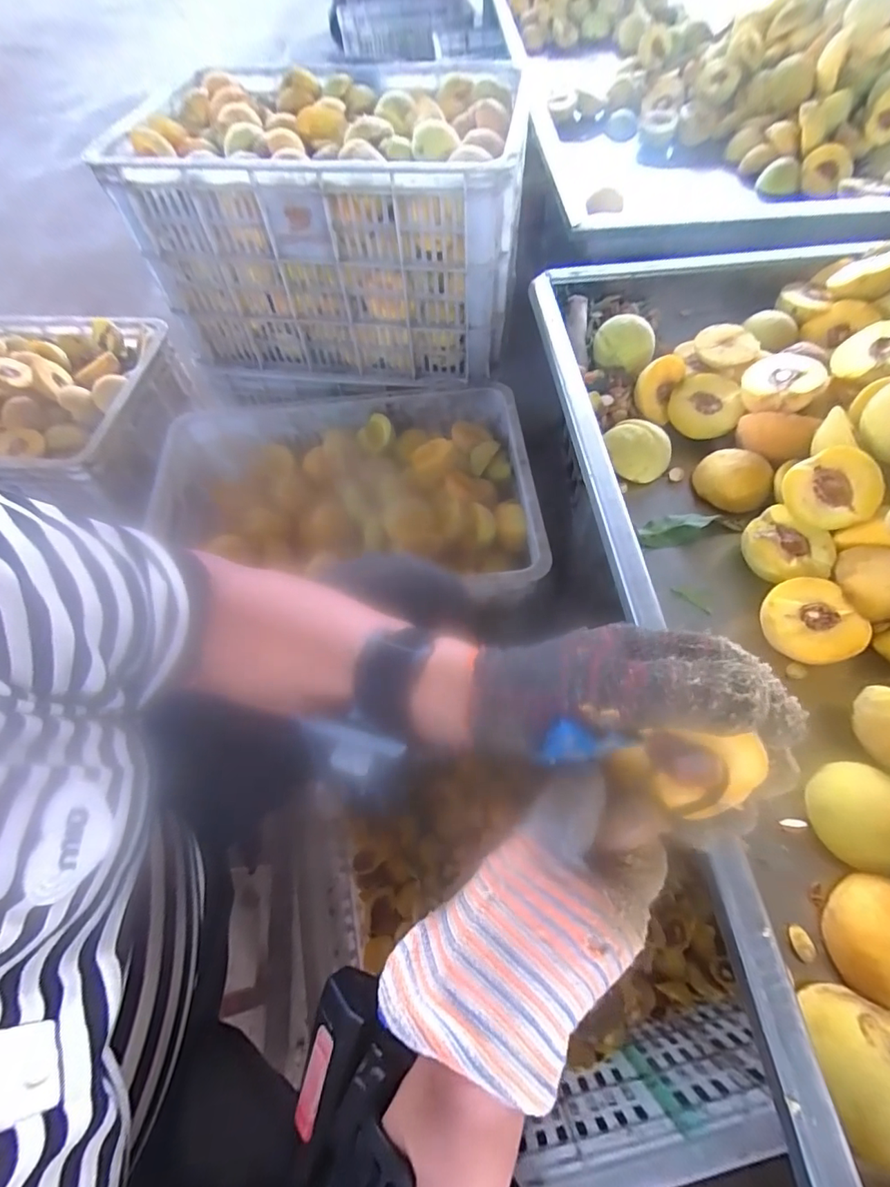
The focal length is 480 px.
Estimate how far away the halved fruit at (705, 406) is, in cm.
49.0
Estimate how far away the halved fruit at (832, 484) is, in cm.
38.9
